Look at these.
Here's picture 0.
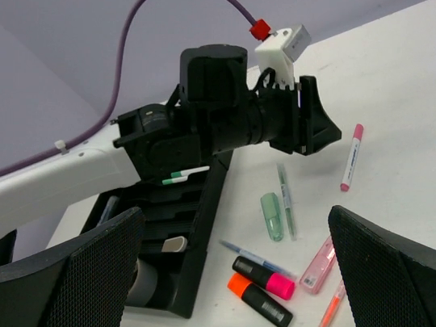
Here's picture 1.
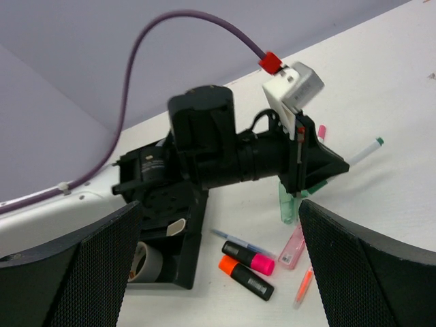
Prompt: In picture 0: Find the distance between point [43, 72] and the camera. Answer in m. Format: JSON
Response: {"estimate_m": 1.000}

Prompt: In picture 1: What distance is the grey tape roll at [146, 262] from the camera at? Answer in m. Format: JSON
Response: {"estimate_m": 0.524}

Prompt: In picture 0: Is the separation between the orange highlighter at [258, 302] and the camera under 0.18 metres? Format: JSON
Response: {"estimate": false}

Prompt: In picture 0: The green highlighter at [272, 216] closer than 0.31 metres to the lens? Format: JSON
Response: {"estimate": false}

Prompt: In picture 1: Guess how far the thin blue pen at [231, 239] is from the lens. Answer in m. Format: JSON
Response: {"estimate_m": 0.492}

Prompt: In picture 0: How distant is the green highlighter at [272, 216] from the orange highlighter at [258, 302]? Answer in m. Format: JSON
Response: {"estimate_m": 0.131}

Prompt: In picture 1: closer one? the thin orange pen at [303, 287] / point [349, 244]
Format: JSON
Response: {"estimate": "point [349, 244]"}

